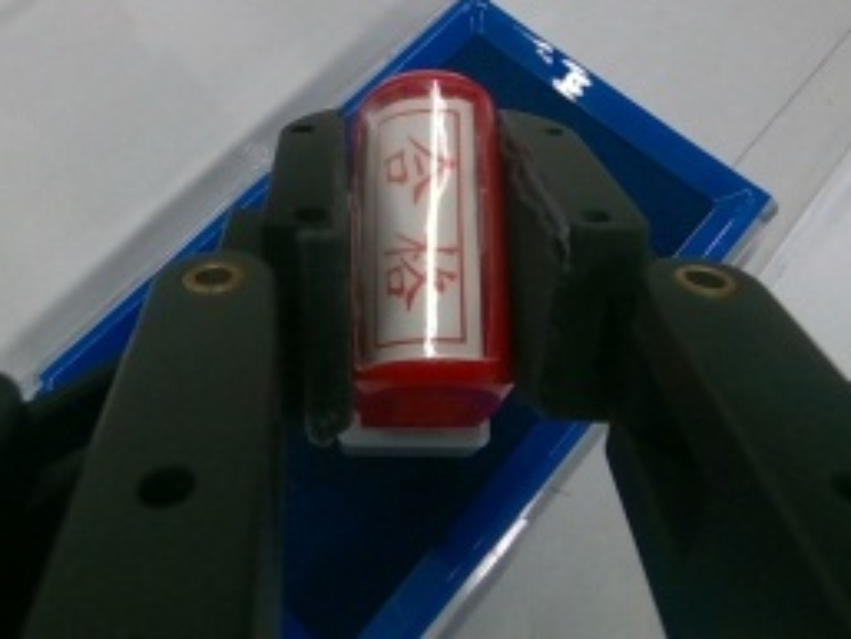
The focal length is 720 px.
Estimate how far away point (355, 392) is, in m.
0.094
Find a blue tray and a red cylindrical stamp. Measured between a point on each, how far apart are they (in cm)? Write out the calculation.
Blue tray: pixel (399, 524), depth ≈ 12.8 cm
Red cylindrical stamp: pixel (425, 190), depth ≈ 10.2 cm
Gap across the image ≈ 5.8 cm
Depth gap = 12.8 - 10.2 = 2.6 cm
Straight-line distance = √(gap across the image² + depth gap²) = √(5.8² + 2.6²) = 6.4 cm
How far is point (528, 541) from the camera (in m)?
0.140
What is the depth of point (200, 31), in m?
0.191
